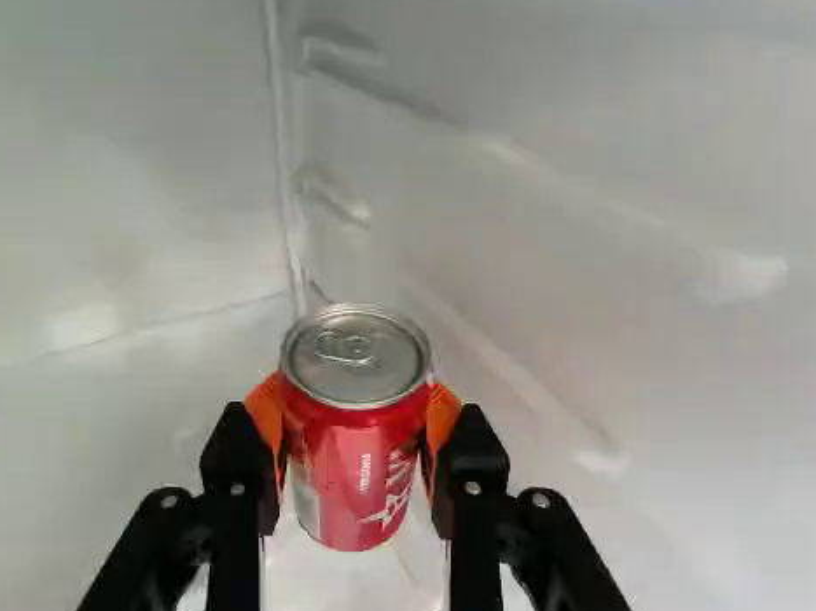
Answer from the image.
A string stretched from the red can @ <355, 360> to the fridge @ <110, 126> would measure 9.2 in.
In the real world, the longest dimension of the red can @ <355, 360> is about 4.1 in.
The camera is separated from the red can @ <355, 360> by 5.7 in.
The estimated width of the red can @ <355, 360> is 1.8 in.
